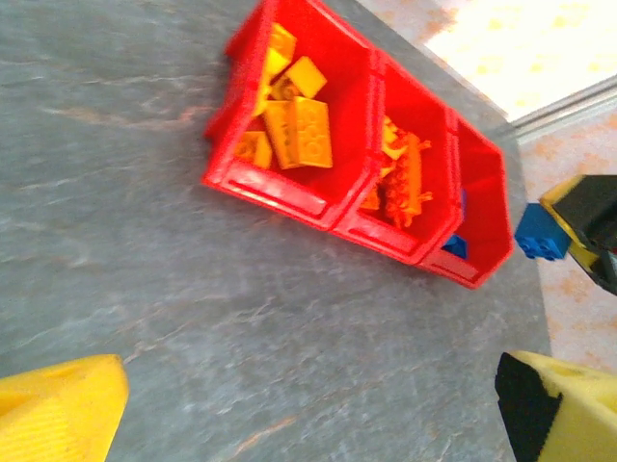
Query: In a straight line, how far is the containers at (280,188) from the fingertips? (in centimetres) No need to be exact.
Result: around 22 cm
